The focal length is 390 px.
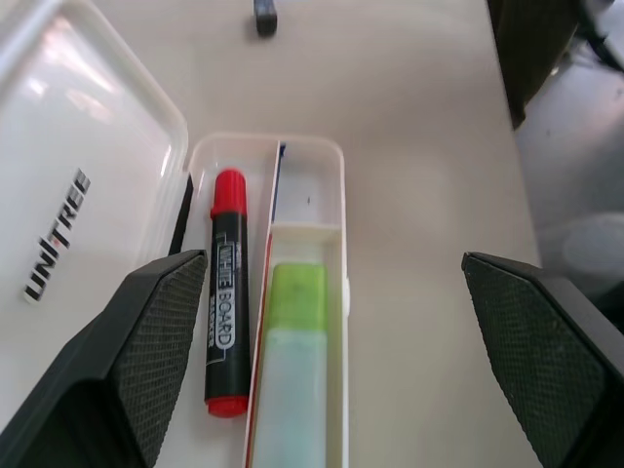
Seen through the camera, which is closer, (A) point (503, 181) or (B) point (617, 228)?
(A) point (503, 181)

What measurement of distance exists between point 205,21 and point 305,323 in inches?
10.27

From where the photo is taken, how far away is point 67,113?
14.9 cm

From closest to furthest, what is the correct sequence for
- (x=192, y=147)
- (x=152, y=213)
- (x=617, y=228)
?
1. (x=152, y=213)
2. (x=192, y=147)
3. (x=617, y=228)

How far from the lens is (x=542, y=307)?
0.229ft

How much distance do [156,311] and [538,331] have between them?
71 millimetres

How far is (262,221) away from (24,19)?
4.84 inches

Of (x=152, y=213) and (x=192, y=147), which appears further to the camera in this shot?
(x=192, y=147)

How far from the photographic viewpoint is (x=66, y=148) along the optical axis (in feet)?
0.48

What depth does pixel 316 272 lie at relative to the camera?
0.17 meters

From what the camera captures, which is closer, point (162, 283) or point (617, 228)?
point (162, 283)

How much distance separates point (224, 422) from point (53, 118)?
13.5cm

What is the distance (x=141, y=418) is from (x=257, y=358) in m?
0.09

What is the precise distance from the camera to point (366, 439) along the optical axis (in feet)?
0.51

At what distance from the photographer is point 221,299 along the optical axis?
0.16 meters

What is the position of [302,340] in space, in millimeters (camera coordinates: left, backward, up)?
(3, -153, -42)

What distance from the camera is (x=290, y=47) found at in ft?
0.92

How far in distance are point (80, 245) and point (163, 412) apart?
9.9 cm

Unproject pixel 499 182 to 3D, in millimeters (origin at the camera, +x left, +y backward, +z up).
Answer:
(-106, -216, 29)

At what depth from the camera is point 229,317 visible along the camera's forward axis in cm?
16.1

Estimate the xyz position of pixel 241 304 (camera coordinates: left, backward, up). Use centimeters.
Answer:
(3.0, -16.6, -3.0)

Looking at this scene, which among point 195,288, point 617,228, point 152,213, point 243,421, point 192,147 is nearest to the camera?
point 195,288

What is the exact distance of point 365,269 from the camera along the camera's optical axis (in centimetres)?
19.0
